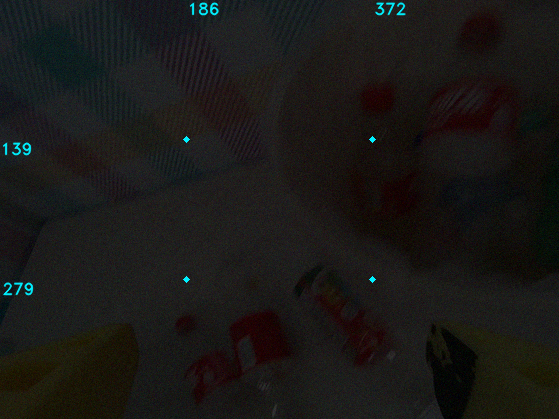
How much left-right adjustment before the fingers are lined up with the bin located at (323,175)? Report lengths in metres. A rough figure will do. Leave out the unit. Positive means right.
+0.04
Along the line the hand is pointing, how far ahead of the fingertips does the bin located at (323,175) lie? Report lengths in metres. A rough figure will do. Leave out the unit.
0.20
